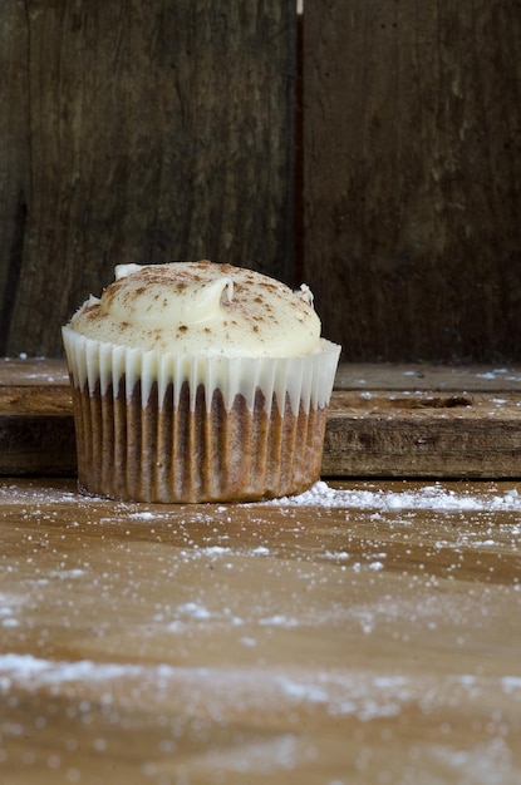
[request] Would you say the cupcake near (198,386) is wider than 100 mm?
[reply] No
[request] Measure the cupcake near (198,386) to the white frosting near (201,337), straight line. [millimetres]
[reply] A string stretched from the cupcake near (198,386) to the white frosting near (201,337) would measure 12 mm.
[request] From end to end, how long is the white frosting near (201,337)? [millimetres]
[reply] The span of the white frosting near (201,337) along its longest direction is 69 mm.
